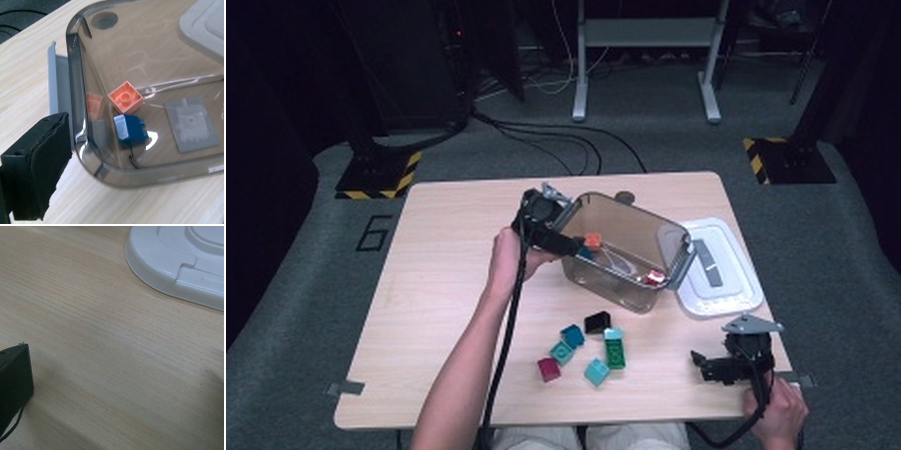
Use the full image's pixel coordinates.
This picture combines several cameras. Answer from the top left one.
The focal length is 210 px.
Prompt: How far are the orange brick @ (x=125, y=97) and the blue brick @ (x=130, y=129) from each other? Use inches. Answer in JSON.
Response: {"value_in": 2}

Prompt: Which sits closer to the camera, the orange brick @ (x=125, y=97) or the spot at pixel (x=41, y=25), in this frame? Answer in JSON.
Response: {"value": "orange brick @ (x=125, y=97)"}

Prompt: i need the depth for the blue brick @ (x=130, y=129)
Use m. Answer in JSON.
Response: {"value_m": 0.24}

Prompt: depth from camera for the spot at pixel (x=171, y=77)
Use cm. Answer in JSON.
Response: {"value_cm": 30}

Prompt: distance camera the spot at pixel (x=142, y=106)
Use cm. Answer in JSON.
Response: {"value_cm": 29}

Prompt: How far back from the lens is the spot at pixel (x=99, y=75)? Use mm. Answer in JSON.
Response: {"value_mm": 244}

